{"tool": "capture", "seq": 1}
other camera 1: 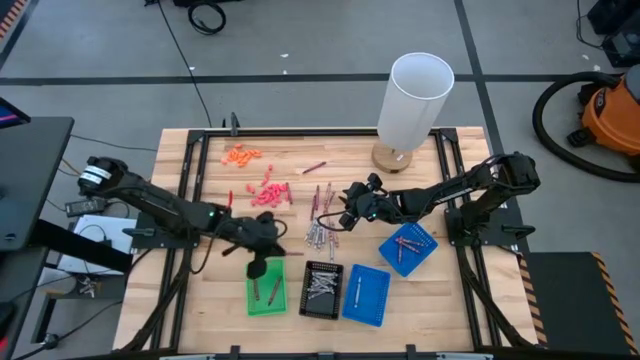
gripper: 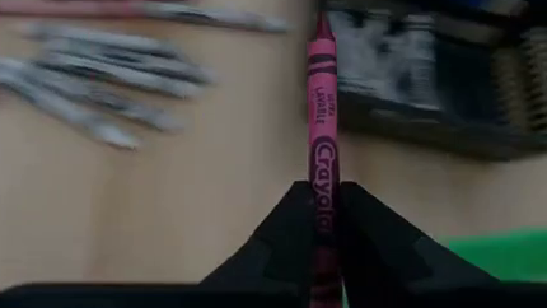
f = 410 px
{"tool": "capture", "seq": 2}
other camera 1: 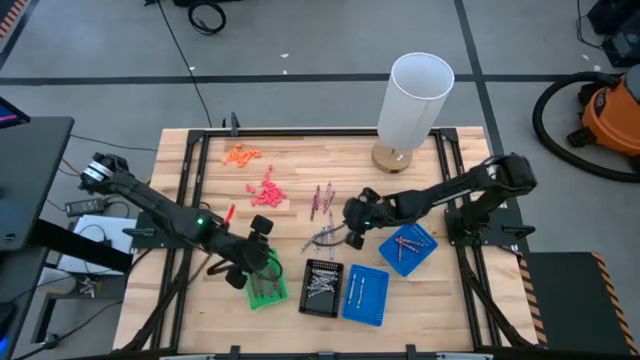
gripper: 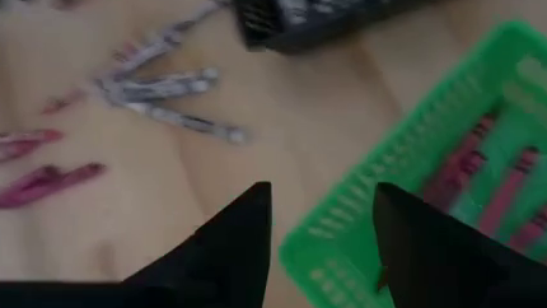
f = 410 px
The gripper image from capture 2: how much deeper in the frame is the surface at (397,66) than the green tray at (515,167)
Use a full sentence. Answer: The depth gap between the green tray at (515,167) and the farther surface at (397,66) is 33 millimetres.
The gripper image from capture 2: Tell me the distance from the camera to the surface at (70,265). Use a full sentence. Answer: The distance between the lens and the surface at (70,265) is 286 millimetres.
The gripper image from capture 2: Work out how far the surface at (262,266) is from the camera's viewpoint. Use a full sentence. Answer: As far as I can tell, the surface at (262,266) is 90 millimetres from the camera.
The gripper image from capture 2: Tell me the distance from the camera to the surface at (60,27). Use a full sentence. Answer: The z-distance from the camera to the surface at (60,27) is 325 millimetres.
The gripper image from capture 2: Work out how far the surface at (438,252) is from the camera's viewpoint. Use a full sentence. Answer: The distance from the camera to the surface at (438,252) comes out to 71 millimetres.
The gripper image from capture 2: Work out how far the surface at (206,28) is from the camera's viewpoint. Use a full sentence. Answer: The z-distance from the camera to the surface at (206,28) is 285 millimetres.
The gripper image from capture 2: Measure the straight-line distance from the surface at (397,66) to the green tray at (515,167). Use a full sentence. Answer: The distance of the surface at (397,66) from the green tray at (515,167) is about 85 millimetres.
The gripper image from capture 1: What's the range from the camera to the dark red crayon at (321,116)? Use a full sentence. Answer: Measured from the camera, the dark red crayon at (321,116) is 109 millimetres away.
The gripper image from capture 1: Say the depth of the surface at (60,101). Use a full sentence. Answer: Relative to the camera, the surface at (60,101) sits at a depth of 204 millimetres.
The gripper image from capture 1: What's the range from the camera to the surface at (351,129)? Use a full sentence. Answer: The distance between the lens and the surface at (351,129) is 226 millimetres.
